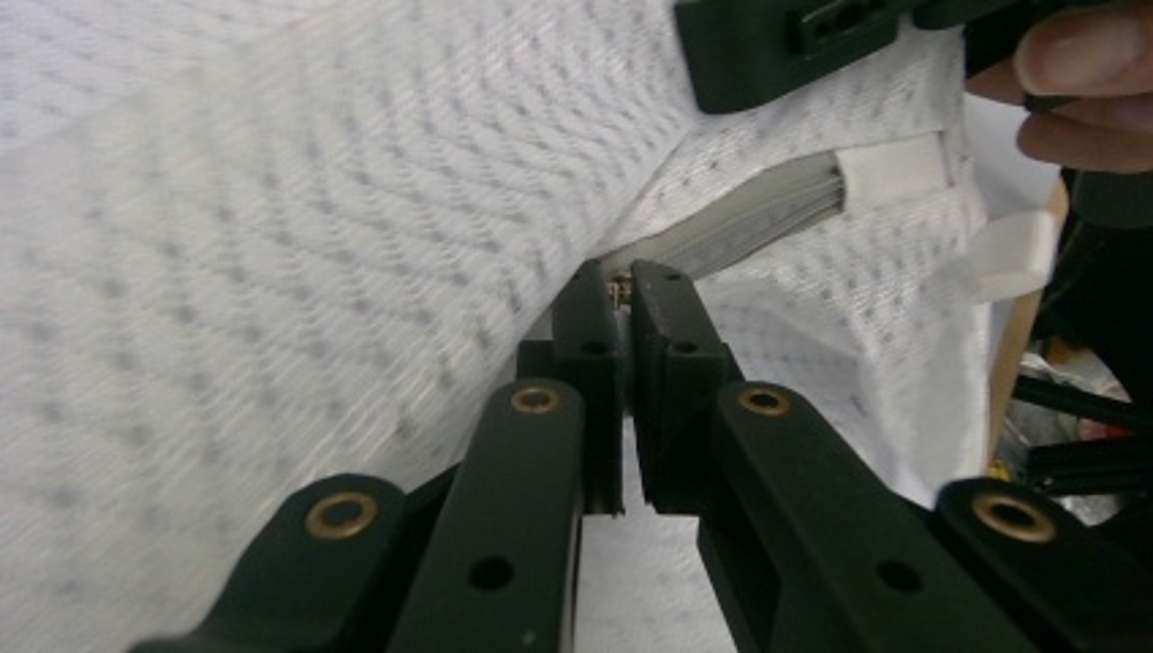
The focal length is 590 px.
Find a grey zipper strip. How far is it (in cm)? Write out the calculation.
Location: (741, 227)
Opposite edges: (713, 202), (742, 260)
Span in pixels = √((742 − 713)² + (260 − 202)²) = 65 px
True span ≈ 1.7 cm
Depth = focal length × true span / span in pixels = 590 × 1.7 / 65 = 15.4 cm
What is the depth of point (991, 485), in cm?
6.3
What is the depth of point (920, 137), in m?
0.165
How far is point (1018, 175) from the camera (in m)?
0.258
